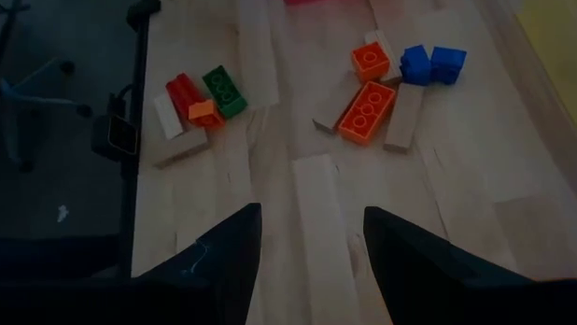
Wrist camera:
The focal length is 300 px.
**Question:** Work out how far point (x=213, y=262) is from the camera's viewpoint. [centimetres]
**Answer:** Approx. 6.4 centimetres

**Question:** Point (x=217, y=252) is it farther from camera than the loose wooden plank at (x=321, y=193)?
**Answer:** No

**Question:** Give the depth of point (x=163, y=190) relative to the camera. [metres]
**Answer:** Approx. 0.363 metres

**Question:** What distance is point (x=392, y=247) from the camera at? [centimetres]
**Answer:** Approx. 8.3 centimetres

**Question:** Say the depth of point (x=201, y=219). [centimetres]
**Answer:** Approx. 33.8 centimetres

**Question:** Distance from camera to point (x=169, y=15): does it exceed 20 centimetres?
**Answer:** Yes

